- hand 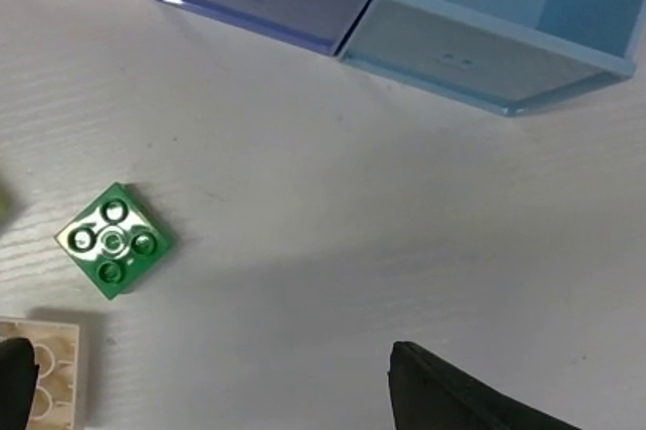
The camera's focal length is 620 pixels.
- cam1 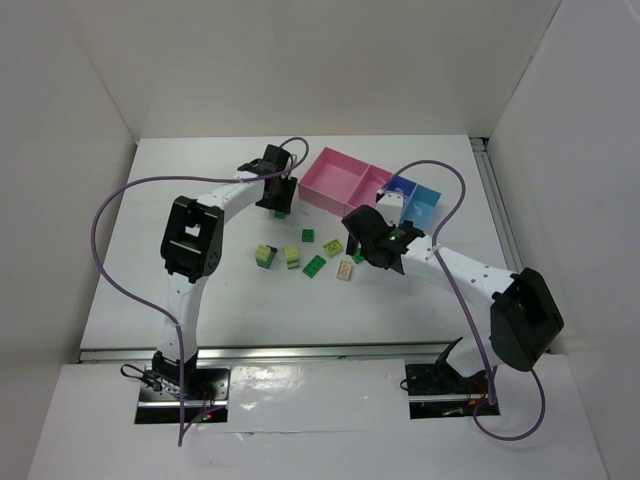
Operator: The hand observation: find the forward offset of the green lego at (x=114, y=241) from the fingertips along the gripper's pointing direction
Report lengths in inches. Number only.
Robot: 3.0
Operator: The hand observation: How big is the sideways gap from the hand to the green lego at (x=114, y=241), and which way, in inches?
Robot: 1.5 to the left
